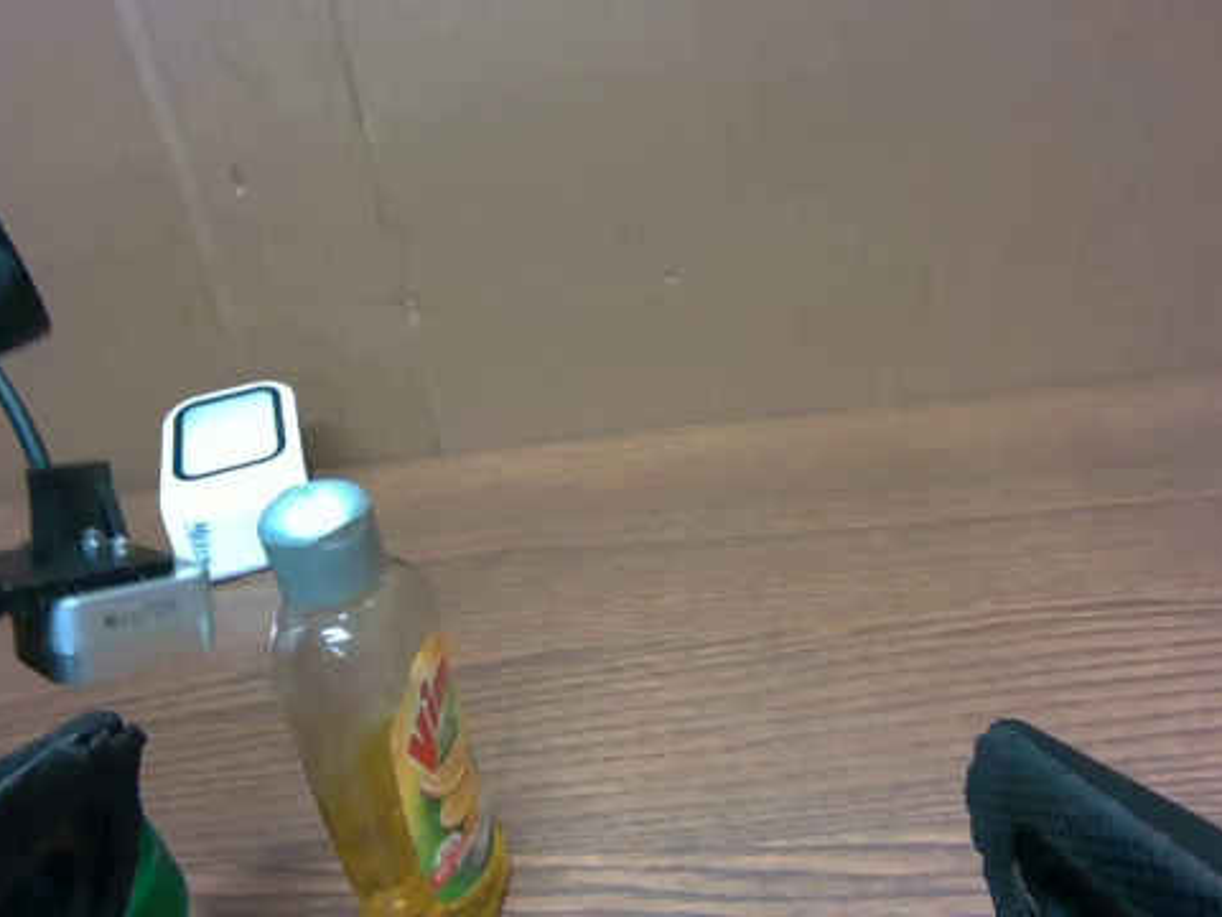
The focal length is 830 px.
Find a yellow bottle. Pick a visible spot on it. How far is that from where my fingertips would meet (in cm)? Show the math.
Where the fingertips would meet: at (574, 758), depth ≈ 9.5 cm
Yellow bottle: at (360, 645), depth ≈ 22.8 cm
Ahead = object depth - fingertip depth = 22.8 - 9.5 = 13.3 cm
Right of the fingertips ≈ -5.9 cm
Down from the fingertips ≈ 1.8 cm
Straight-line distance = sqrt(ahead^2 + right^2 + down^2) = sqrt(13.3^2 + (-5.9)^2 + 1.8^2) = 14.7 cm
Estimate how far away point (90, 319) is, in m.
0.640
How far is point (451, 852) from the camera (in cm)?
26.1
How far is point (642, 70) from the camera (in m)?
0.534
